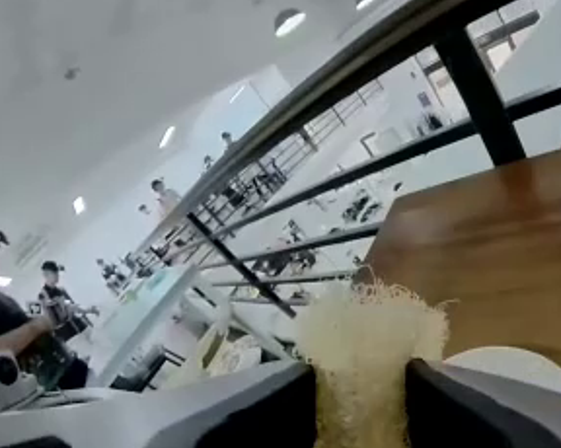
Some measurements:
closer: the spot at pixel [382, 435] or the plate near [526, 369] - the spot at pixel [382, 435]
deeper of the spot at pixel [484, 310] and the spot at pixel [365, 117] - the spot at pixel [365, 117]
the spot at pixel [443, 258] z distance from camera - 323 millimetres
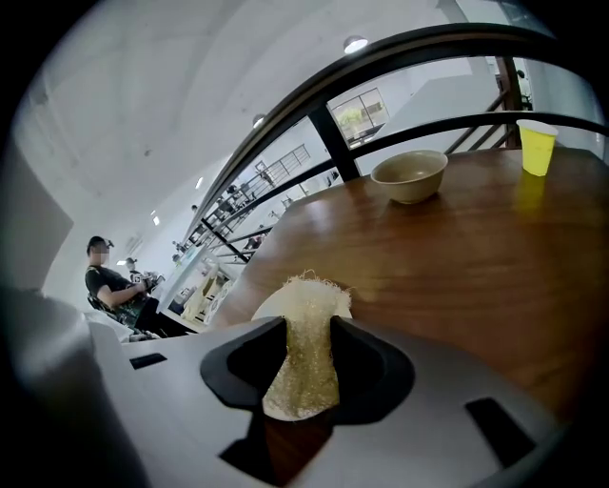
closer: the pale yellow scrub sponge near [307, 344] or the plate near [269, 303] - the pale yellow scrub sponge
deeper of the spot at pixel [422, 322] and the spot at pixel [367, 144] - the spot at pixel [367, 144]
the spot at pixel [342, 133] z distance from camera - 335 millimetres
